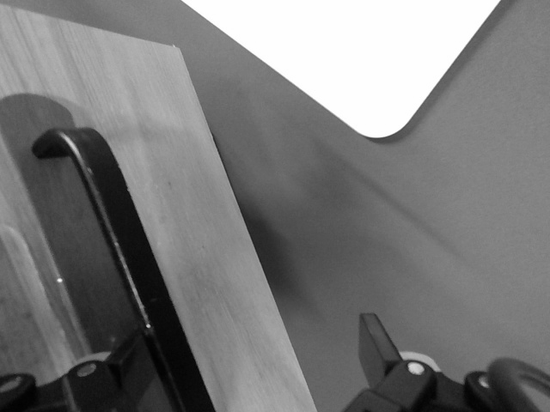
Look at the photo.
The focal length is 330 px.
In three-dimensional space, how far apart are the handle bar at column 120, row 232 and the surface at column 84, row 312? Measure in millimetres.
46 mm
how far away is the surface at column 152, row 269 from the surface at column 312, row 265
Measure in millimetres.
298 mm
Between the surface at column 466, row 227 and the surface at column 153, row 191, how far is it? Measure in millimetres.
275 mm
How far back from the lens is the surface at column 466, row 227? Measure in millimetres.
307 mm
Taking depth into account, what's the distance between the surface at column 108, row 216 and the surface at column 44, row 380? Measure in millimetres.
74 mm
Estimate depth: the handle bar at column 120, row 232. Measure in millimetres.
122 mm
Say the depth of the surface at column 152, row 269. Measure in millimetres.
128 mm
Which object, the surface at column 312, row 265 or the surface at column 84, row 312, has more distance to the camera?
the surface at column 312, row 265
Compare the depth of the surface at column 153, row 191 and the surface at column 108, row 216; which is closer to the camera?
the surface at column 108, row 216
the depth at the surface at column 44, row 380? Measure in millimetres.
132 mm
